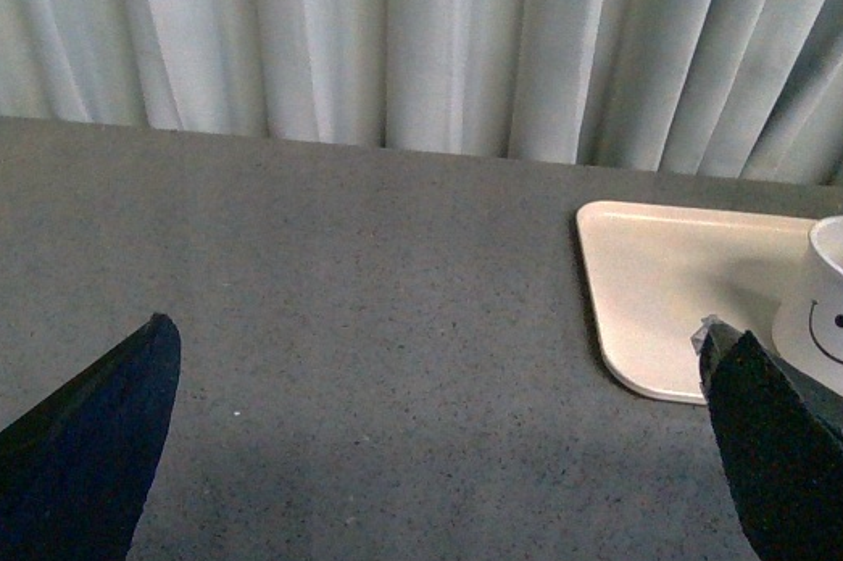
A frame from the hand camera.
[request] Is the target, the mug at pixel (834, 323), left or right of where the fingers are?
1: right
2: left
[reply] 1
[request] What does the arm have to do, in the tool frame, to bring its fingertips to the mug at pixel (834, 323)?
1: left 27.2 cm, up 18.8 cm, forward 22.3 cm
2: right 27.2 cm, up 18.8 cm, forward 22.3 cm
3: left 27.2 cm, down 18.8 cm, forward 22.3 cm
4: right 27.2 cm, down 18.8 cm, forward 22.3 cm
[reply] 4
